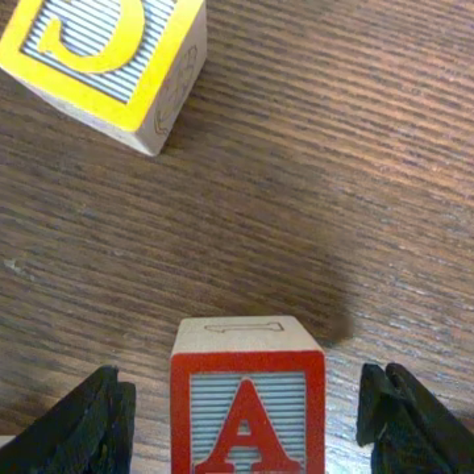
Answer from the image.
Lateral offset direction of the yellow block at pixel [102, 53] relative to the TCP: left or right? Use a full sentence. In the photo, the yellow block at pixel [102, 53] is found to the left of the gripper.
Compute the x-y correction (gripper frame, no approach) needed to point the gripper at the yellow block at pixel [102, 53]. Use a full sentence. The in-plane displacement from the gripper axis to the yellow block at pixel [102, 53] amounts to 23 mm left and 69 mm up.
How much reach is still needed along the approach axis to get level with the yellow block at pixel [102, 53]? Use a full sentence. Along the tool axis, the yellow block at pixel [102, 53] sits beyond the tool tip by 18 mm.
